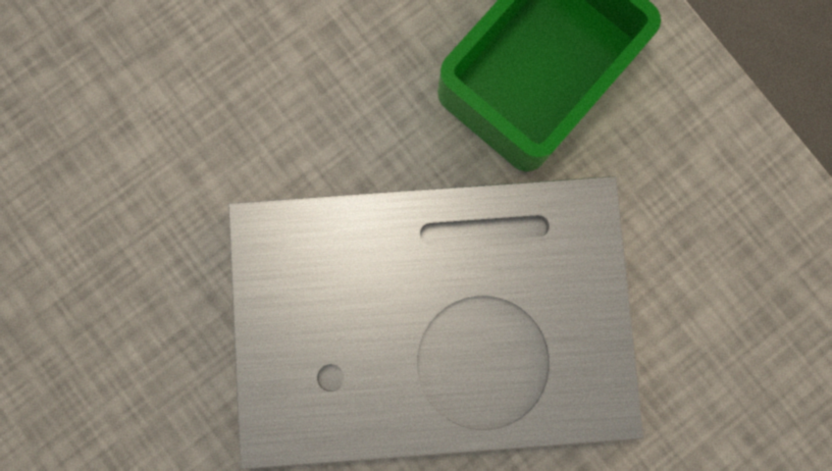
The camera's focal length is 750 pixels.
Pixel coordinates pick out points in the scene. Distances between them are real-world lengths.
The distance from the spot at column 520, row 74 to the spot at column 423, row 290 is 9 centimetres.
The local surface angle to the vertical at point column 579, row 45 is 90 deg.
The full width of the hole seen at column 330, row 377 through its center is 1 centimetre.
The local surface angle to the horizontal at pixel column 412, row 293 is 0 deg.
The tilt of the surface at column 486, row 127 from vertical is 0 deg.
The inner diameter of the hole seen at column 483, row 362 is 5 centimetres.
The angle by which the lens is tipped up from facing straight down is 7 deg.
